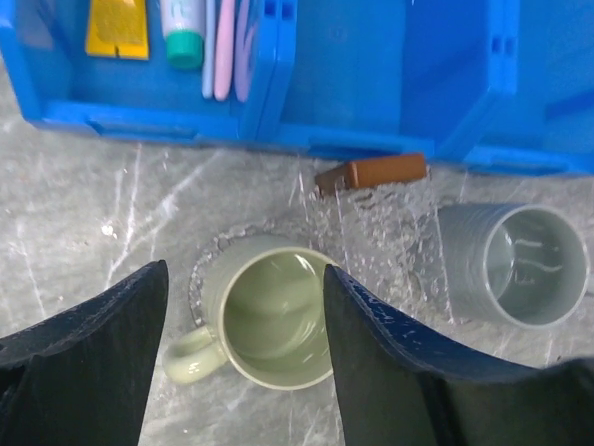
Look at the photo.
**Question:** how far ahead along the gripper direction is the blue three-compartment plastic bin located at <503, 75>
Tell me briefly.
**Answer:** The blue three-compartment plastic bin located at <503, 75>: 173mm.

**Question:** Report the distance the pale green ceramic mug located at <262, 334> lies ahead of the fingertips along the gripper's heading. Tell me briefly.
**Answer:** Around 72mm forward.

**Question:** Is the teal cap located at <185, 54> within 42mm of the gripper's line of approach?
**Answer:** nope

